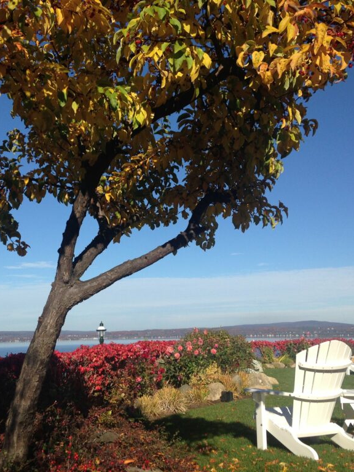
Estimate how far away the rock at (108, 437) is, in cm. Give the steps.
Edges: (96, 439), (119, 437)
Actual size ~ 27.9 cm
Size in the image = sqrt((119 - 96)**2 + (439 - 437)**2) = 23 px
Focal length ~ 460 px
Distance = focal length * actual size / size in the image = 460 * 27.9 / 23 = 558.0 cm
